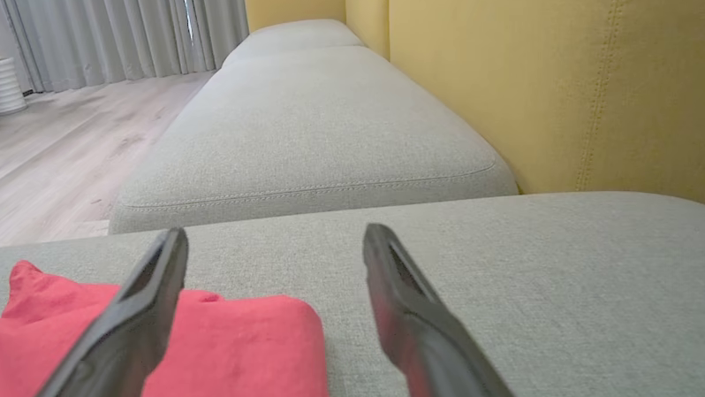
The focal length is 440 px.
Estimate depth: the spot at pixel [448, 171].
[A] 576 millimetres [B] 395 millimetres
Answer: [A]
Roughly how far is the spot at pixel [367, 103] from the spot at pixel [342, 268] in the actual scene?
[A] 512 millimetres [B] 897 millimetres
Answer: [A]
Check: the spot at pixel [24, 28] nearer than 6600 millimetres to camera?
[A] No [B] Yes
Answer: [B]
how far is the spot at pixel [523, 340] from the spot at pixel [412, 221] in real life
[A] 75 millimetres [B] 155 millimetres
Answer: [B]
